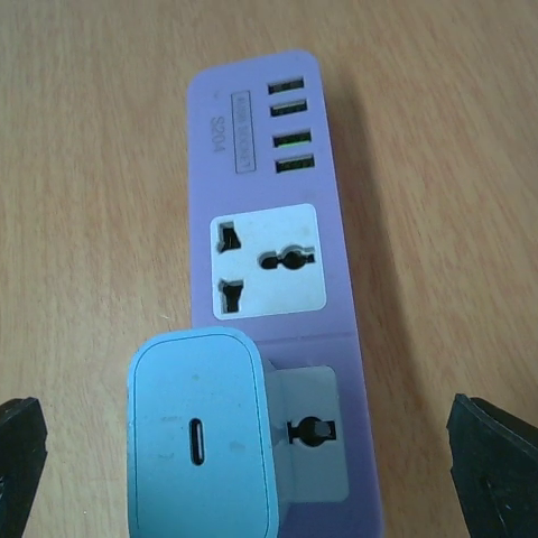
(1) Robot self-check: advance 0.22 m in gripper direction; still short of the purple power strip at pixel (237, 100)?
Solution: no
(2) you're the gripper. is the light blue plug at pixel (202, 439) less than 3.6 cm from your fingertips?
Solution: yes
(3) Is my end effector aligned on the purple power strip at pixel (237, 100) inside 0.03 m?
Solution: no
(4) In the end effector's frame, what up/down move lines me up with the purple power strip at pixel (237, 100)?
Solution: up 0.057 m
